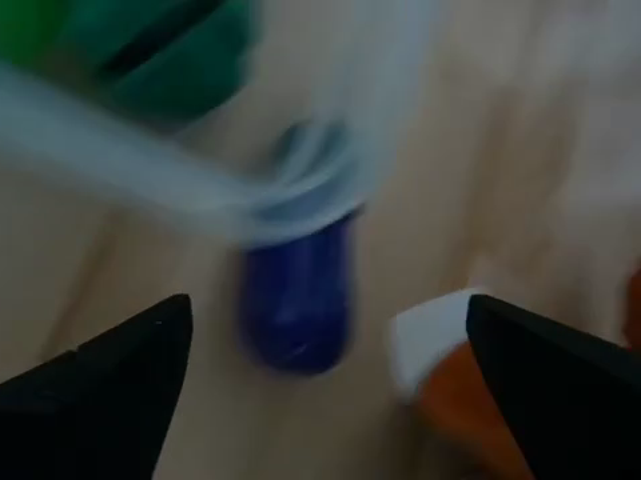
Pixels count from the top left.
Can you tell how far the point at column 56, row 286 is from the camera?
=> 4.3in.
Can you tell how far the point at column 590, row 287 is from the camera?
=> 9.2in.
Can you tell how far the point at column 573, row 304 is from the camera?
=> 8.8in.
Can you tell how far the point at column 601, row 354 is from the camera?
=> 3.0in.
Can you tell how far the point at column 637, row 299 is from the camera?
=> 7.8in.
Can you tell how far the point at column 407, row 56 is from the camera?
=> 7.0in.
